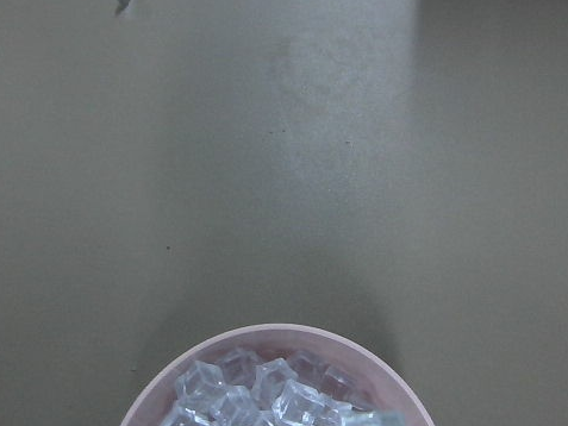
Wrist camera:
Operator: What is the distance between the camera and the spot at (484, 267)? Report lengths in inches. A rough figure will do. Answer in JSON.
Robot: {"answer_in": 17}
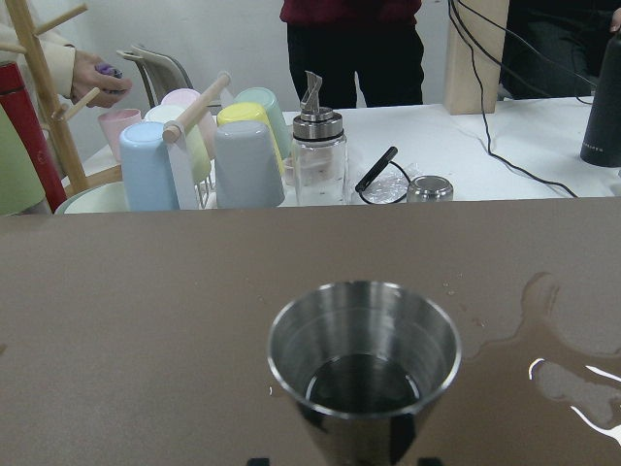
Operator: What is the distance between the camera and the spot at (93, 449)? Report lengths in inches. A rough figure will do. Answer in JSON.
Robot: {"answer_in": 9}
